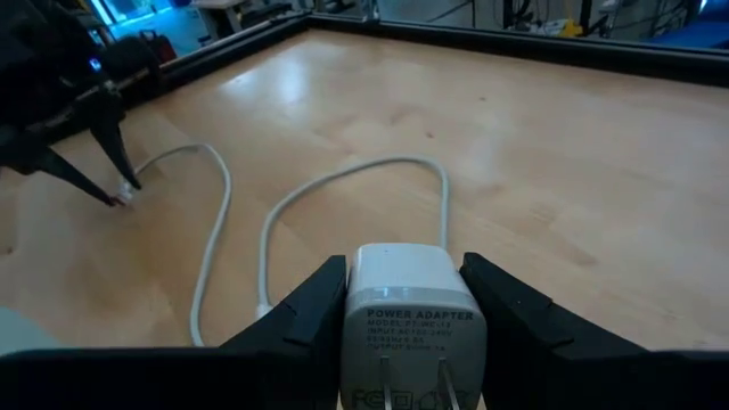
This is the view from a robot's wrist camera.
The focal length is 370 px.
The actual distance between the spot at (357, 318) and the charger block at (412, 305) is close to 11 mm.
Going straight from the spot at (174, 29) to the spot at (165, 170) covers 4185 mm.
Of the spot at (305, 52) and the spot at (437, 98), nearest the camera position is the spot at (437, 98).
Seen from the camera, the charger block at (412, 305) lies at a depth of 73 mm.
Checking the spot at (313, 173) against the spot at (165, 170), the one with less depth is the spot at (313, 173).
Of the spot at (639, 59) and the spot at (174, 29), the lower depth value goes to the spot at (639, 59).
